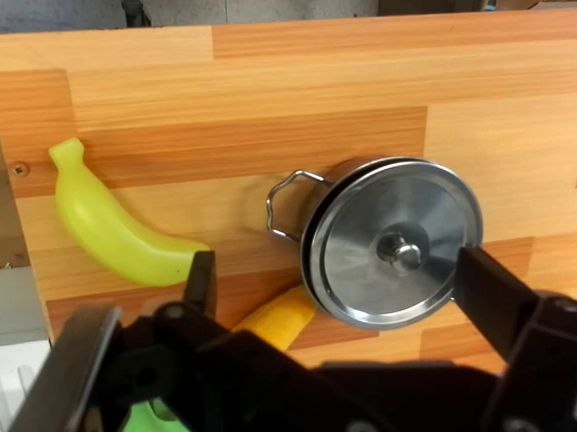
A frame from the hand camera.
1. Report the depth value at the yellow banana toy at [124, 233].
Maybe 211 millimetres.
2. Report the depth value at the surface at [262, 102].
Maybe 227 millimetres.
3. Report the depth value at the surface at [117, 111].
Maybe 213 millimetres.
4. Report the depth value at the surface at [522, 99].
Maybe 262 millimetres.
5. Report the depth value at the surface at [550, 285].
Maybe 317 millimetres.
